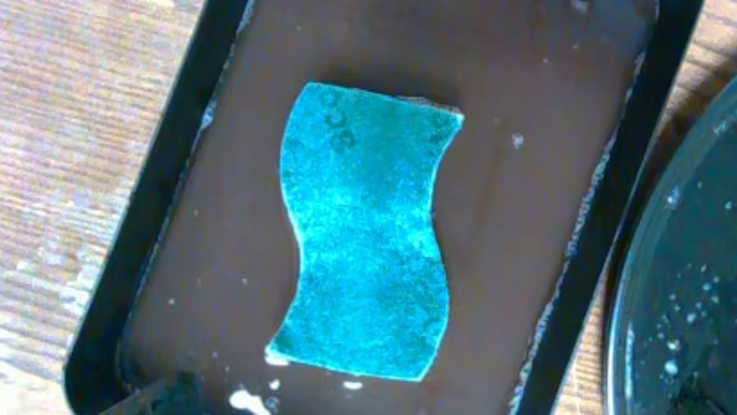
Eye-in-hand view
If you covered the right half of this photo with your hand, would most of the small rectangular dark tray located at x=579, y=90 still be visible?
no

Suppose the photo fades out column by column, beginning on the left. Is the small rectangular dark tray located at x=579, y=90 gone before the middle of the picture?
no

